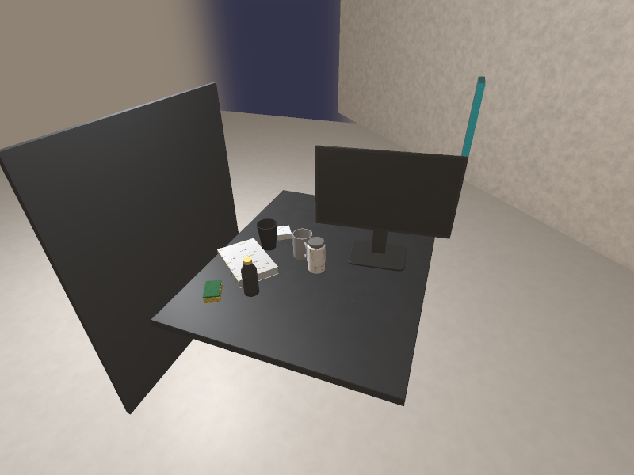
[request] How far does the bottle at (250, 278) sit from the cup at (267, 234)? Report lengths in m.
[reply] 0.27 metres
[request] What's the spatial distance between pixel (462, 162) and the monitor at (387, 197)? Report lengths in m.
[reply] 0.28 metres
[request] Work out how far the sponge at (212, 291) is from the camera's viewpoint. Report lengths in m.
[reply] 1.26 metres
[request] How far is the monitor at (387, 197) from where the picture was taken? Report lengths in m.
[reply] 1.33 metres
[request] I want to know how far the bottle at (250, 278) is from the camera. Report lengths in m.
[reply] 1.24 metres
